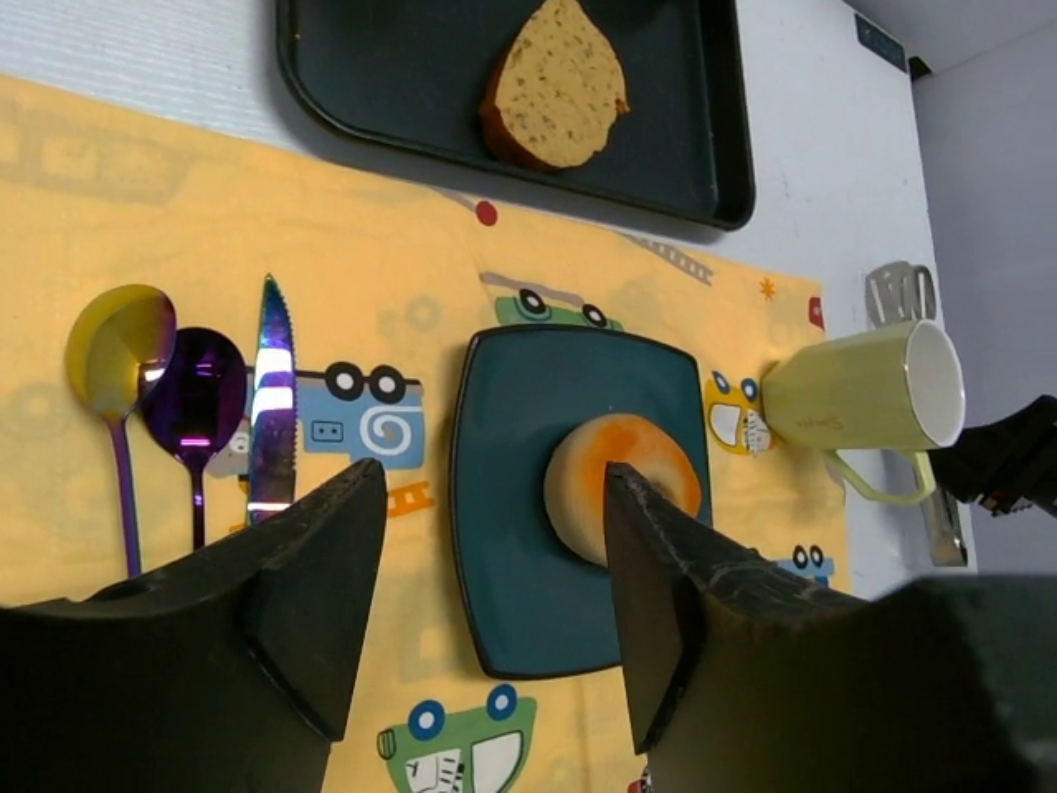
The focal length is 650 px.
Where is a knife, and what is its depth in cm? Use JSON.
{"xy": [273, 408], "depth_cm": 28.4}
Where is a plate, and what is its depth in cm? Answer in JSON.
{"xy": [537, 380], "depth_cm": 34.4}
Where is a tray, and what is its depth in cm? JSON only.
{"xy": [393, 73], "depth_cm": 33.8}
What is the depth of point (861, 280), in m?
0.60
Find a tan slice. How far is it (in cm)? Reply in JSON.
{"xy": [555, 98], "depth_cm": 37.2}
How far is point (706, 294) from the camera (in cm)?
46.3
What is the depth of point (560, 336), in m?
0.35
